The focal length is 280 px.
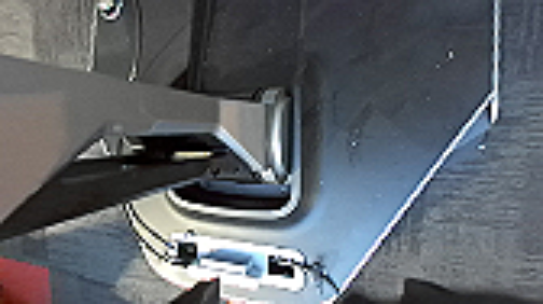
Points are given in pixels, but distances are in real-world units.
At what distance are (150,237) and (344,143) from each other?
1.187 feet

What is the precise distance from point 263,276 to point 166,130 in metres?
0.301

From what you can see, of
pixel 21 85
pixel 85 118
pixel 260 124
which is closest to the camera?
pixel 21 85

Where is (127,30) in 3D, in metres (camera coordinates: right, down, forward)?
(-0.253, -0.229, 0.522)

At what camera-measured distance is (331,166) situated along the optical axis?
0.389 metres

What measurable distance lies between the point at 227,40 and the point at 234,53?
0.096 ft

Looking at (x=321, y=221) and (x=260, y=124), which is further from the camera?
(x=321, y=221)

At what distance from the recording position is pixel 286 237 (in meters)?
0.407

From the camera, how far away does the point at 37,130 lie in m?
0.121

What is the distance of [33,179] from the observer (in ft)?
0.390

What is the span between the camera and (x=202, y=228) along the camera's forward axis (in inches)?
17.82

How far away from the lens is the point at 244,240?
1.405 feet

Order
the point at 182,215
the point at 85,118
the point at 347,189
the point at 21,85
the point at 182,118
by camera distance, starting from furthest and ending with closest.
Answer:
1. the point at 182,215
2. the point at 347,189
3. the point at 182,118
4. the point at 85,118
5. the point at 21,85

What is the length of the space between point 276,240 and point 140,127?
29.4 cm

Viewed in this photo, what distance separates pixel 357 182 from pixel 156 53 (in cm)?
40.0

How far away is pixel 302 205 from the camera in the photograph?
1.315 ft

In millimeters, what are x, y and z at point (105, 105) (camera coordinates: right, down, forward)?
(-84, -26, 149)

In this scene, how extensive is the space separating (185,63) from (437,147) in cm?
39.7

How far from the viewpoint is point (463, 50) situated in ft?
1.114

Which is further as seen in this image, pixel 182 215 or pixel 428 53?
pixel 182 215

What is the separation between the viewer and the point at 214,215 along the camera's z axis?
0.444 meters

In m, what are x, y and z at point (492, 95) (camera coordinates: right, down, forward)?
(0.265, -0.068, 0.326)
